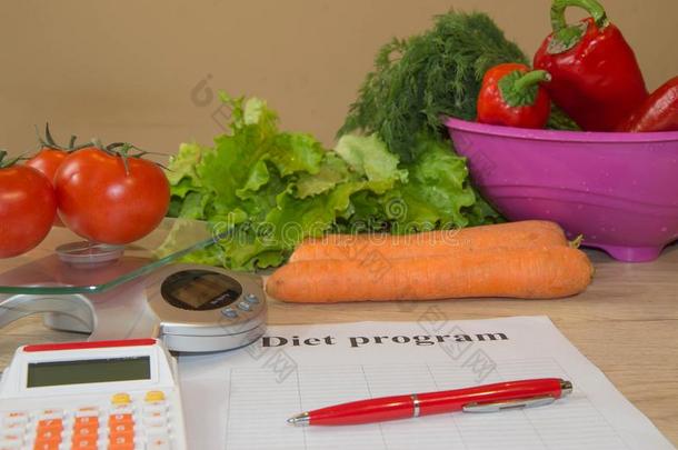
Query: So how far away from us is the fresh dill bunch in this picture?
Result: 752 mm from the camera.
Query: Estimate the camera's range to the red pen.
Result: About 525 mm from the camera.
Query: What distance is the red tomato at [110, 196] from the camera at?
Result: That's 578 mm.
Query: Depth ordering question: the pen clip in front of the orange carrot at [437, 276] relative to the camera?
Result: yes
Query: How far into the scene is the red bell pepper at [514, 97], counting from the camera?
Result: Somewhere near 707 mm.
